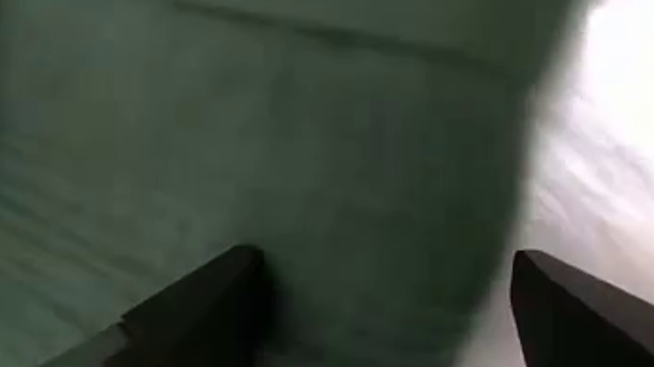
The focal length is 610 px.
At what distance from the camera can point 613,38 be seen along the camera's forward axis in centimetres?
12.1

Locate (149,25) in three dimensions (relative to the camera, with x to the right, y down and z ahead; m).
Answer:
(-0.036, -0.032, 0.123)

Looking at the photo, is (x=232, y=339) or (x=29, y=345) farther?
(x=29, y=345)

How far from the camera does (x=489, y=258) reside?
0.11 m

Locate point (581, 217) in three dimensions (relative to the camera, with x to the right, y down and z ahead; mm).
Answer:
(51, 7, 122)

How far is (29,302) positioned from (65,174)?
0.089ft

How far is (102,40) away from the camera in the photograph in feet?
0.41

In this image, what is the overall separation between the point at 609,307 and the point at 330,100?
0.06 metres

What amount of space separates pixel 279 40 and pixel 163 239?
0.04 metres

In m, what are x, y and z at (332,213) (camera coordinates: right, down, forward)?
(0.001, 0.005, 0.113)

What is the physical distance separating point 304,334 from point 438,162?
4.0cm

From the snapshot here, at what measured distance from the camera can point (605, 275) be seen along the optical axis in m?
0.12

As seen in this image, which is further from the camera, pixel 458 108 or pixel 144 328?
pixel 458 108

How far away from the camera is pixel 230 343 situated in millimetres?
86

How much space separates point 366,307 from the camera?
11.3cm

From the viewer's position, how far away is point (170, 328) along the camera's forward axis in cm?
7.3

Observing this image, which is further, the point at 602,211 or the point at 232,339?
the point at 602,211

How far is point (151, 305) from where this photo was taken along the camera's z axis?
0.260ft

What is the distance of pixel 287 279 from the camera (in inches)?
4.50

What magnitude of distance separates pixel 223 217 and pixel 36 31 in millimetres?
60

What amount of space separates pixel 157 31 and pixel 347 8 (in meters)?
0.04
